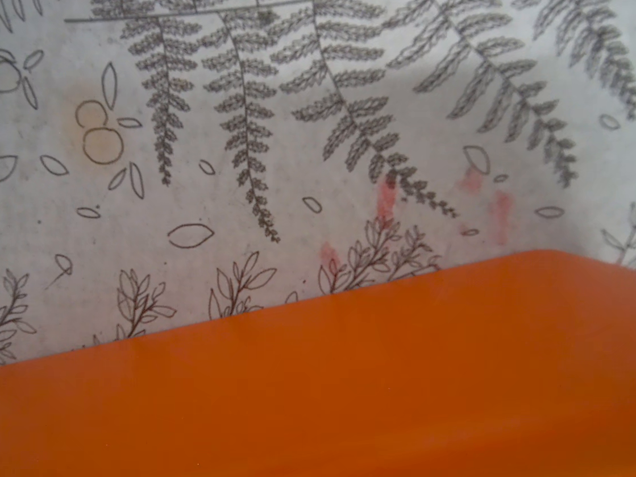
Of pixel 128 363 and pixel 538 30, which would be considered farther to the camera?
pixel 538 30

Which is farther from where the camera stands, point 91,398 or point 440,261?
point 440,261

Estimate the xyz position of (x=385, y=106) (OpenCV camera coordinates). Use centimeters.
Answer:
(1.4, -2.8, 9.3)

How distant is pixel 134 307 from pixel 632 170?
0.125 meters

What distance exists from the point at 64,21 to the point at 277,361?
0.080 meters

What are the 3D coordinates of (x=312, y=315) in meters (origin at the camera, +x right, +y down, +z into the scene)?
(-0.002, 0.016, 0.085)

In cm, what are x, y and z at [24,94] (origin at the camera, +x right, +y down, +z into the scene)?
(-6.5, -3.0, 7.5)

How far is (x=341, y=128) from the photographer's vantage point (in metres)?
0.091

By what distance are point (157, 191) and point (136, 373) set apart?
0.038 m

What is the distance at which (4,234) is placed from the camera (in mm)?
78

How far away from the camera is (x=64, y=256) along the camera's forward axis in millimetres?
82

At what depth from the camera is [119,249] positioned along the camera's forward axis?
85 millimetres

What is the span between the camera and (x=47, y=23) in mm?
74

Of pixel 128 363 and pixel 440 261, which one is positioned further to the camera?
pixel 440 261

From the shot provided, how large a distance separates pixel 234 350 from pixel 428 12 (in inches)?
3.15

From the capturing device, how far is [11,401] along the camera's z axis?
0.065 metres

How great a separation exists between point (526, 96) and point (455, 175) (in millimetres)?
23

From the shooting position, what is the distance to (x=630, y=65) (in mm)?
103

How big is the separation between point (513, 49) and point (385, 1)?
0.103ft

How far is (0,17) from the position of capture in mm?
72

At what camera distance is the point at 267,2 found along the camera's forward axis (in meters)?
0.083
